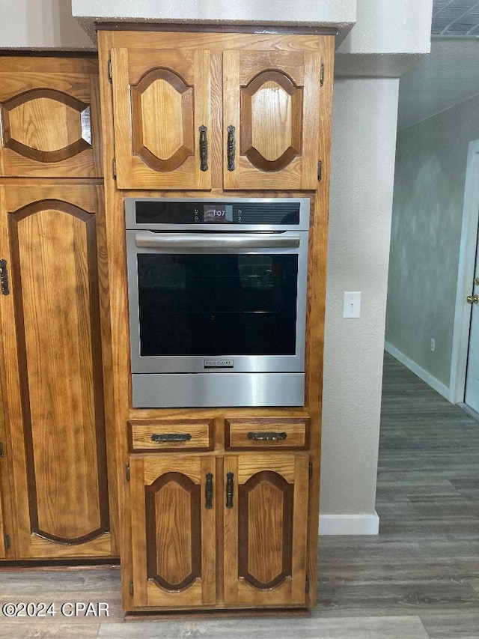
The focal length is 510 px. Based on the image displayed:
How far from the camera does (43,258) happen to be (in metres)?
2.11

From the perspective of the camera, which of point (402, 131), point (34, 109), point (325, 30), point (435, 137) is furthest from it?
point (402, 131)

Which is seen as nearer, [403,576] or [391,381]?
[403,576]

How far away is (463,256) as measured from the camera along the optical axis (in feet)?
14.0

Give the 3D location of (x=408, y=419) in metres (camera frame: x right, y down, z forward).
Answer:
(1.35, 0.80, 4.11)

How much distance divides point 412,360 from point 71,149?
14.2 feet

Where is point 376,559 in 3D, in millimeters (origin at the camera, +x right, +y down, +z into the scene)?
(653, 1142, 2439)

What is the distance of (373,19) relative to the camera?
1938 mm

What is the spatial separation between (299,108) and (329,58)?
0.18 m

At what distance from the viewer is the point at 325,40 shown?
1691 millimetres

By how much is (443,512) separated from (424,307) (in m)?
2.67

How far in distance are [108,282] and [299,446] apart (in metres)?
1.00

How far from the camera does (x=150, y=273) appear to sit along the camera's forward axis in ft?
5.95

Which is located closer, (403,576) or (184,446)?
(184,446)

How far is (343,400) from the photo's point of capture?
2.51 meters

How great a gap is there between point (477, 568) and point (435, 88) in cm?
323

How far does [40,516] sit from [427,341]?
154 inches

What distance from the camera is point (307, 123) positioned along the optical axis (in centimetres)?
173

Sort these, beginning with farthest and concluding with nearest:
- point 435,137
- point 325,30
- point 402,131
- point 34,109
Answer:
point 402,131 > point 435,137 > point 34,109 > point 325,30

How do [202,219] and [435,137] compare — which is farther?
[435,137]

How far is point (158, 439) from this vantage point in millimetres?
1908

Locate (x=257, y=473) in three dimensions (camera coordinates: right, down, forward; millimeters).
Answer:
(70, 588, 1957)

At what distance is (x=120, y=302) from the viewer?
6.00 feet
